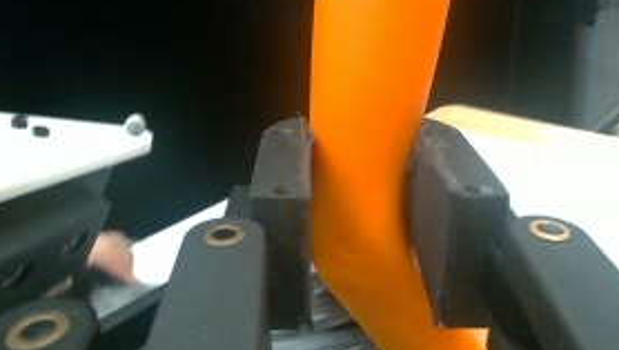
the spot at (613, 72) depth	161.1 centimetres
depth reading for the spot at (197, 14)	109.8 centimetres
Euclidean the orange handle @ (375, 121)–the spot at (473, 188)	2.4 centimetres
